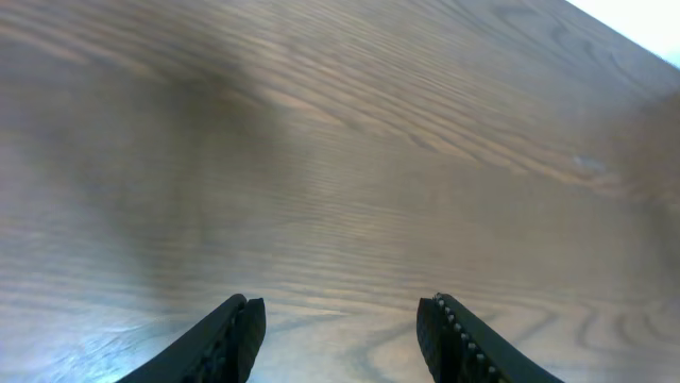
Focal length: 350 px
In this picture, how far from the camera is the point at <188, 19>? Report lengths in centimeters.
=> 30.1 cm.
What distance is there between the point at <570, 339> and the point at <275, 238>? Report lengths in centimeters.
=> I'd say 41.0 cm.
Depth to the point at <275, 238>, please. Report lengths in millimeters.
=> It's roughly 299 mm from the lens.
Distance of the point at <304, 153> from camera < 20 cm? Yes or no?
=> No
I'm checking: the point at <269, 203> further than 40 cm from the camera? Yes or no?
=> No
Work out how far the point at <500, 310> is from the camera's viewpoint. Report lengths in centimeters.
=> I'd say 40.0 cm.
